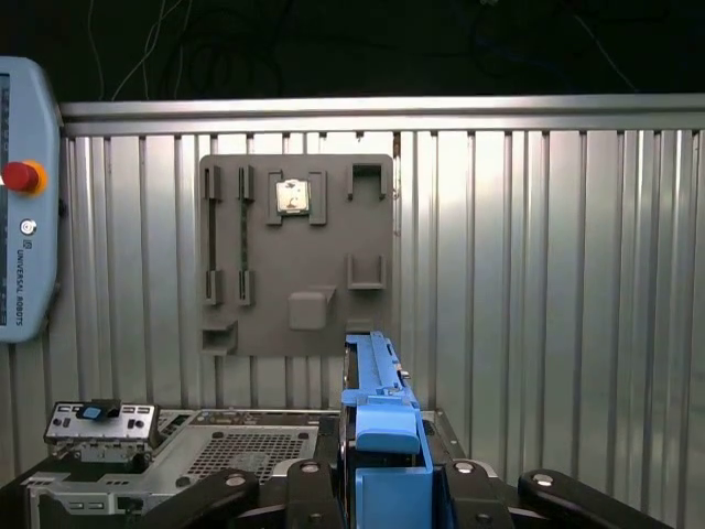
### What distance is the disk from the camera at?
A) 56 centimeters B) 28 centimeters C) 115 centimeters D) 14 centimeters
D

### What does the grey fixture plate measure across?
A) 2 centimeters B) 10 centimeters C) 5 centimeters D) 21 centimeters
D

### Looking at this photo, what's the depth of the teach pendant?
A) 195 centimeters B) 93 centimeters C) 45 centimeters D) 21 centimeters
C

